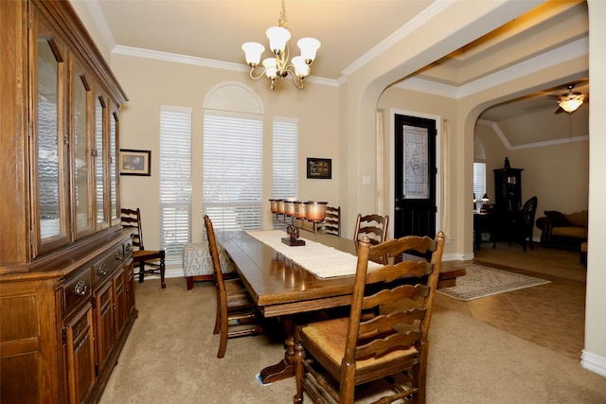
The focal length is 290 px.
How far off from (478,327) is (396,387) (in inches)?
61.0

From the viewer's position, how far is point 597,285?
1.99m

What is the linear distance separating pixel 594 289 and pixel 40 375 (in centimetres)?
317

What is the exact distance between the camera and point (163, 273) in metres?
3.68

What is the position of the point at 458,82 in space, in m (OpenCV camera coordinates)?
(2.64, -2.02, 4.96)

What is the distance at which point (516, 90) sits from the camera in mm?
4383

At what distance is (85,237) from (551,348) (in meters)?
3.45

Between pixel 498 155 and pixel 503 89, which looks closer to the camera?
pixel 503 89

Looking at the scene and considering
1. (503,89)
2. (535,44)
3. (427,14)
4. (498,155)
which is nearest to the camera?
(427,14)

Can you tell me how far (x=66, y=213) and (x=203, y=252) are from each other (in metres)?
2.22

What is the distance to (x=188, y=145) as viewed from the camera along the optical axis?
4172mm

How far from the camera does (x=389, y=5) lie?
2.96 meters

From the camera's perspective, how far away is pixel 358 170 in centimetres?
438

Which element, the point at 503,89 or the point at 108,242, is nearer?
the point at 108,242

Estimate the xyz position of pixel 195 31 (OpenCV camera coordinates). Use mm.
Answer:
(-1272, -2017, 3467)

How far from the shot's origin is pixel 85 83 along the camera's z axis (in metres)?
1.88

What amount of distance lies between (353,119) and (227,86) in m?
1.94

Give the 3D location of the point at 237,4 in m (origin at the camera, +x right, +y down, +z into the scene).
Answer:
(-0.66, -1.98, 2.94)

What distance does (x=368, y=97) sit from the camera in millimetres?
4309

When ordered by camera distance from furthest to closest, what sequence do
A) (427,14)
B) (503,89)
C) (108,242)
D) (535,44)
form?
(503,89)
(535,44)
(427,14)
(108,242)

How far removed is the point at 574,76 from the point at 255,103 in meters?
4.28

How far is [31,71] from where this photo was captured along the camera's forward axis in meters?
1.21

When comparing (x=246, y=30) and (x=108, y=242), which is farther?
(x=246, y=30)
